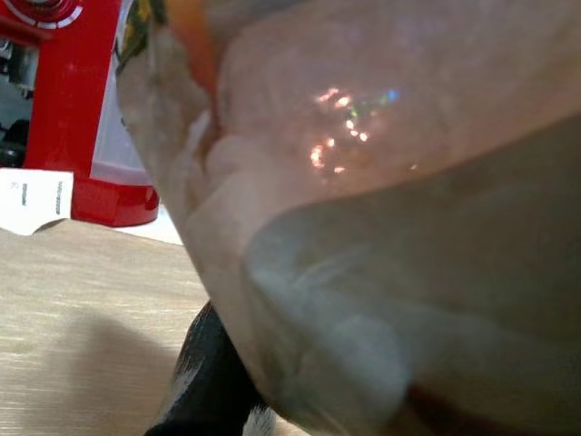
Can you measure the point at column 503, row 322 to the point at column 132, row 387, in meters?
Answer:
0.162 m.
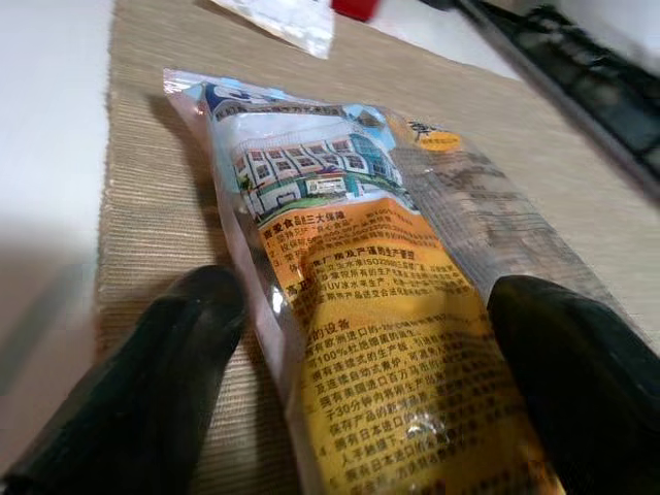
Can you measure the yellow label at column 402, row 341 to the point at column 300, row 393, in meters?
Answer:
0.022 m.
